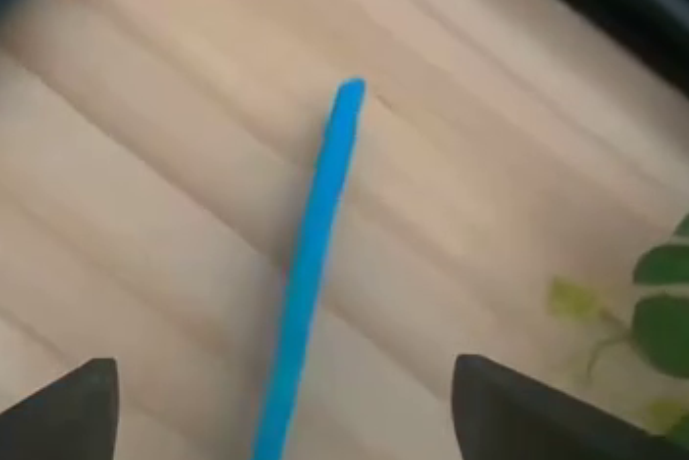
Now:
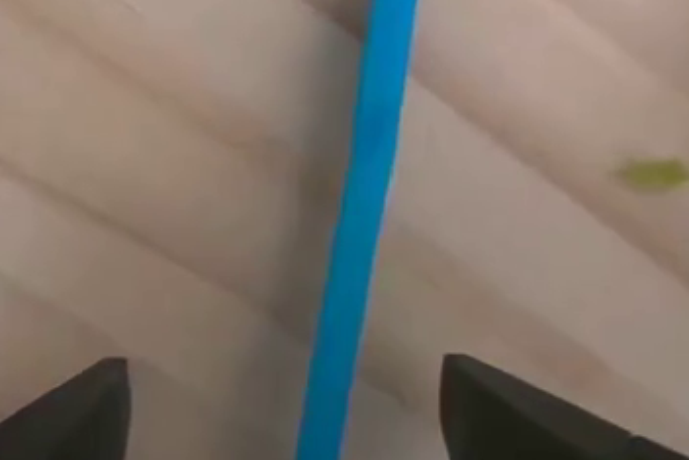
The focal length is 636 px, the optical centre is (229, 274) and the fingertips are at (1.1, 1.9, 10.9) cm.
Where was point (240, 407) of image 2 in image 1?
out of view
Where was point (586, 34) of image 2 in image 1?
[444, 281]
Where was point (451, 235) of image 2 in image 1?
[347, 411]
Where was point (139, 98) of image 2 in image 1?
[135, 300]
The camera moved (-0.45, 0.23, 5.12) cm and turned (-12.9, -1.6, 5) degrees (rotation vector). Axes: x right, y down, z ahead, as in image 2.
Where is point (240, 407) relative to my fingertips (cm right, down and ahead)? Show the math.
In image 1: out of view, so can't triangulate
Depth: about 11.3 cm
Right of the camera = (x - centre x) * depth / focal length = (240 - 229) * 11.3 / 636 = 0.2 cm
Down from the camera = (y - centre y) * depth / focal length = (407 - 274) * 11.3 / 636 = 2.4 cm
From the fingertips = (right, down, depth) - fingertips = (0.2, 2.4, 11.3) - (1.1, 1.9, 10.9) = (-0.9, 0.5, 0.4) cm
If I closed now, would that point be between the fingertips? yes
